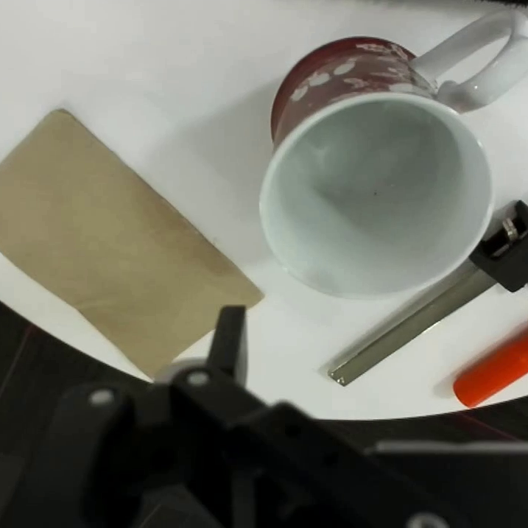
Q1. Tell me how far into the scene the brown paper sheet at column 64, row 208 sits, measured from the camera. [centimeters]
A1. Maybe 31.0 cm.

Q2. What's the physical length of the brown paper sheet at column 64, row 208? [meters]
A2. My estimate is 0.160 m.

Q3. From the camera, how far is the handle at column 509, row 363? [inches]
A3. Depth: 14.6 in.

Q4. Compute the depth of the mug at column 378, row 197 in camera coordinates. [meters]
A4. Approximately 0.282 m.

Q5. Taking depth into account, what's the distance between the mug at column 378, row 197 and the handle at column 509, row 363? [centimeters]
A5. That's roughly 17.2 cm.

